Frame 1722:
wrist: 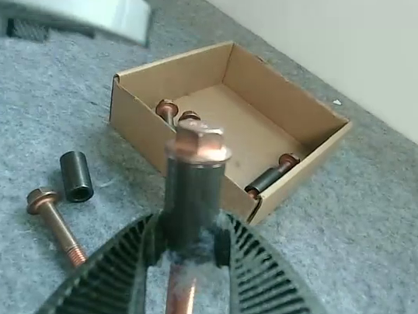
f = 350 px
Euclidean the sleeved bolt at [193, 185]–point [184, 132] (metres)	0.016
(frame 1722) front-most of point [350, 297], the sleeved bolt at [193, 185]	sleeved bolt at [193, 185]
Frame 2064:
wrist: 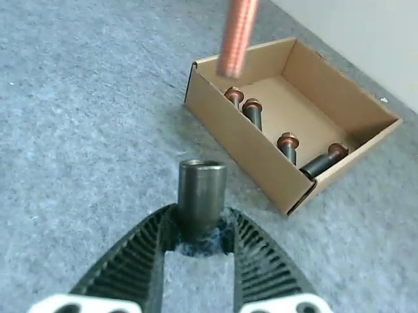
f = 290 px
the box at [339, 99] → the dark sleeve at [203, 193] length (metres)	0.273
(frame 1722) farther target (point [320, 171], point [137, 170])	point [320, 171]
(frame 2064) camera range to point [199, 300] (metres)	0.187
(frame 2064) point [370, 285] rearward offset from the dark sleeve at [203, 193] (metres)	0.121
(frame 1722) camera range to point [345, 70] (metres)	0.452
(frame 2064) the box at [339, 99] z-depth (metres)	0.325
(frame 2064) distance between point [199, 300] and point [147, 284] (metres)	0.118
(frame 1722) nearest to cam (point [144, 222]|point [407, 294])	point [144, 222]
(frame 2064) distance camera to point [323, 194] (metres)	0.270
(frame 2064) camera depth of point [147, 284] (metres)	0.083
